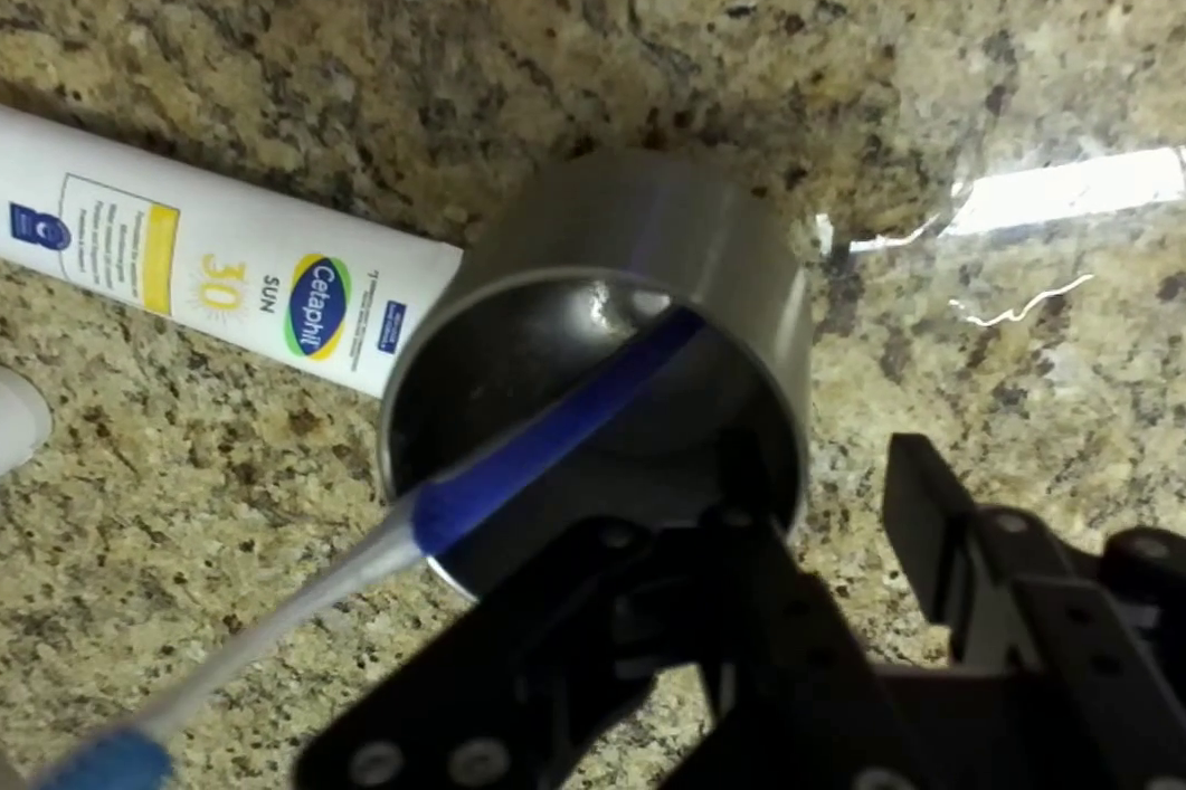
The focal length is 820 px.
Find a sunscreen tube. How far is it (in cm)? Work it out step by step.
Location: (208, 243)
Opposite edges: (173, 319), (218, 175)
Size in pixels = √((218 − 173)² + (319 − 175)²) = 151 px
Real size ≈ 4.7 cm
Distance = focal length × real size ÷ size in pixels = 820 × 4.7 ÷ 151 = 25.5 cm
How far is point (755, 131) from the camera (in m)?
0.224
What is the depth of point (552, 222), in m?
0.157
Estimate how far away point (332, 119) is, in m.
0.235
